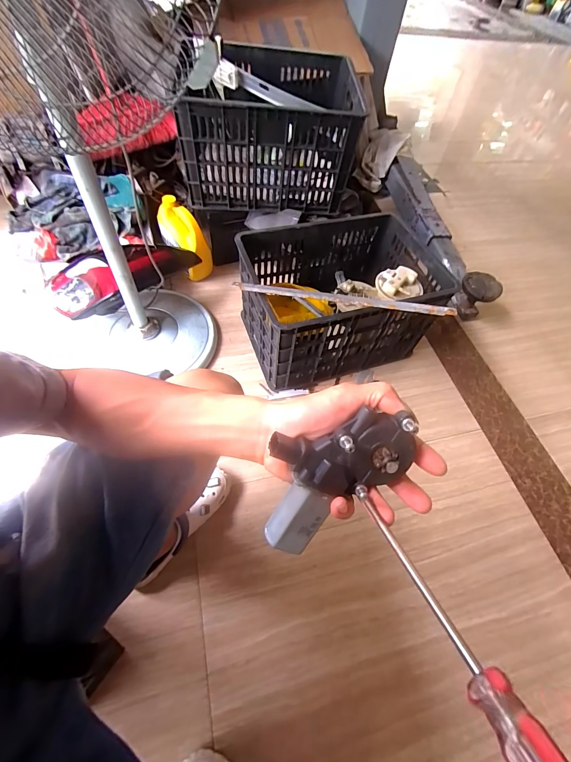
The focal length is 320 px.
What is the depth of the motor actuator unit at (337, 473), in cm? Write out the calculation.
Endpoints: (265, 532), (416, 417)
True size ≈ 15.7 cm
Apparent size = sqrt((416 - 265)^2 + (532 - 417)^2) = 190 px
Depth = focal length * true size / apparent size = 320 * 15.7 / 190 = 26.4 cm
